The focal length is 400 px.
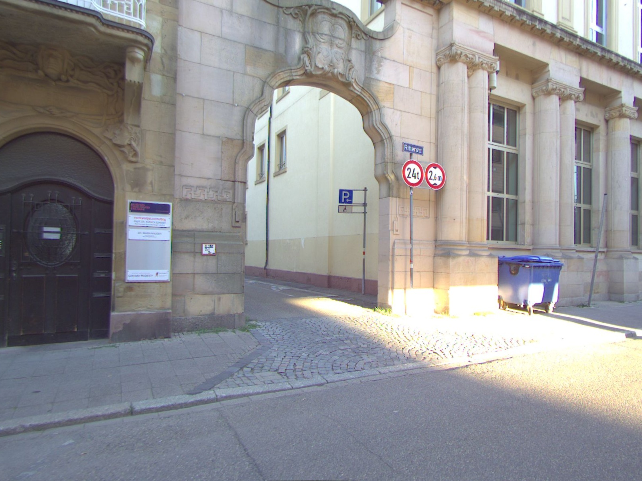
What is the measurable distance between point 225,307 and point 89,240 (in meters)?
2.35

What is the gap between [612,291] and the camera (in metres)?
12.6

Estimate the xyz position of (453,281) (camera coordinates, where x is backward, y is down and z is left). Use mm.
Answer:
(-8967, 894, -2997)

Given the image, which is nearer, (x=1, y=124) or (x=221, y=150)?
(x=1, y=124)

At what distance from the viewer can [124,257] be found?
5875 millimetres

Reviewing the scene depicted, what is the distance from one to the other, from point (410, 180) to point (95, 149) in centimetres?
610

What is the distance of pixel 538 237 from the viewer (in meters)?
11.0

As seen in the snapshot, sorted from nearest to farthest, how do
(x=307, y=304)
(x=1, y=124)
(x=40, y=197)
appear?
(x=1, y=124) < (x=40, y=197) < (x=307, y=304)

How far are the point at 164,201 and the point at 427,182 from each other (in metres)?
5.67

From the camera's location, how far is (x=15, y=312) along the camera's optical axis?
5515 mm

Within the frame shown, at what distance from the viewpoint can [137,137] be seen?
19.6 ft

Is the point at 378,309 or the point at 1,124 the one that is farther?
the point at 378,309

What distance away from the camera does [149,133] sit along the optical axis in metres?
6.09

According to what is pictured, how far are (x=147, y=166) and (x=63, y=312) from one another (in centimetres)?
244

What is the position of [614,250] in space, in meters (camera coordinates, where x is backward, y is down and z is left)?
(-12.62, 0.32, -9.27)

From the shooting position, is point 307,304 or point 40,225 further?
point 307,304

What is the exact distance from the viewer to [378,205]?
912cm

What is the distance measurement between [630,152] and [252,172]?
16318 mm

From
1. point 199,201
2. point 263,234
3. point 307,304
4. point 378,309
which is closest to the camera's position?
point 199,201

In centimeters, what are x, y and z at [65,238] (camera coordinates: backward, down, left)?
(-581, -2, 380)

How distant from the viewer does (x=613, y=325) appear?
8415mm

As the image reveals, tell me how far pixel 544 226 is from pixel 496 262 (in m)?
2.13

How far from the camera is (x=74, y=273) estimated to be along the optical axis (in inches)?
231
